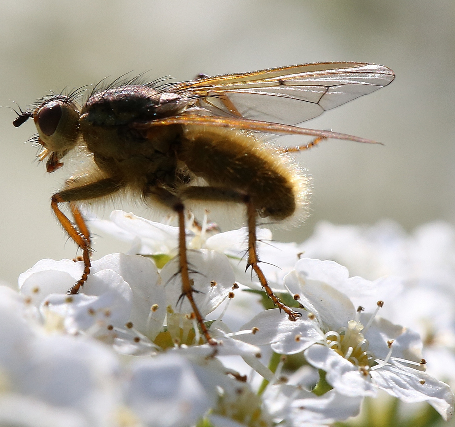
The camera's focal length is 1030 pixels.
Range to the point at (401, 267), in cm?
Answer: The z-distance from the camera to the point at (401, 267) is 3.7 cm.
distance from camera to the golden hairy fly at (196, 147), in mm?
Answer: The golden hairy fly at (196, 147) lies at roughly 30 mm from the camera.
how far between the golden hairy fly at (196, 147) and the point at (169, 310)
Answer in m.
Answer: The real-world distance between the golden hairy fly at (196, 147) and the point at (169, 310) is approximately 0.005 m.
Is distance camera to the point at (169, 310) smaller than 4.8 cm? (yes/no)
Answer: Yes
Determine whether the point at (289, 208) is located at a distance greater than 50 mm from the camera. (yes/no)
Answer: No
